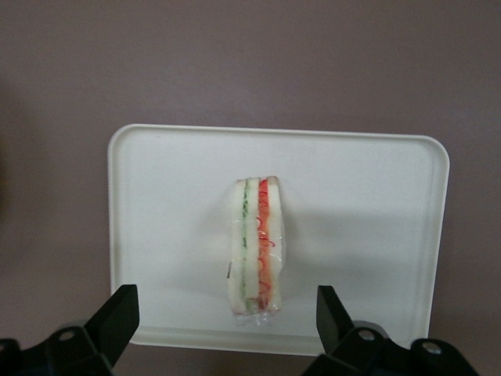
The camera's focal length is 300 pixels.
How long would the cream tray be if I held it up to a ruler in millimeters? 386 mm.
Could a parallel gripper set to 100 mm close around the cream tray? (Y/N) N.
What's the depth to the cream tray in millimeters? 345 mm.
